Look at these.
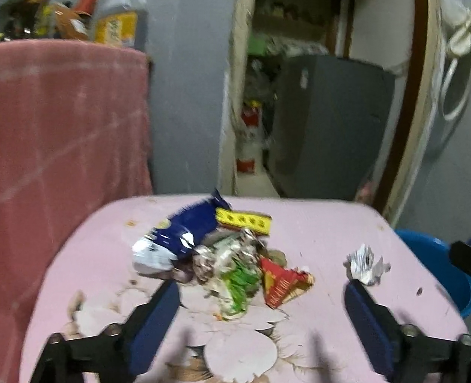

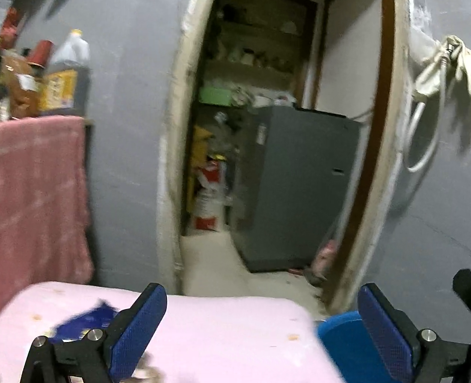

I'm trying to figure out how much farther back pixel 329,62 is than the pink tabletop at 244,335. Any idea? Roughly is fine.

1175 millimetres.

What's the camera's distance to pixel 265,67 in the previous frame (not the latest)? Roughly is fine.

1423 millimetres.

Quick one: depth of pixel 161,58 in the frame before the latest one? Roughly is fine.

531 millimetres.

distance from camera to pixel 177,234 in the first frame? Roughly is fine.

209 millimetres.

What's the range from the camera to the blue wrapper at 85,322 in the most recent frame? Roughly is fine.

181 millimetres.

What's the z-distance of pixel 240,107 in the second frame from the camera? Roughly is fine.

1600 millimetres.

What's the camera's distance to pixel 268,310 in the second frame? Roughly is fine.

285 millimetres.

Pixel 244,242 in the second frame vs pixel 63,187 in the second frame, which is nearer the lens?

Pixel 63,187 in the second frame.

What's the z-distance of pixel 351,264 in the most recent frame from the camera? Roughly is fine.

811 millimetres.

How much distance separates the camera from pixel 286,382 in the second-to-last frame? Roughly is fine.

110 millimetres.

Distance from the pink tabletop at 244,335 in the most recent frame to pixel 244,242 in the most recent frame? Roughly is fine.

971 millimetres.

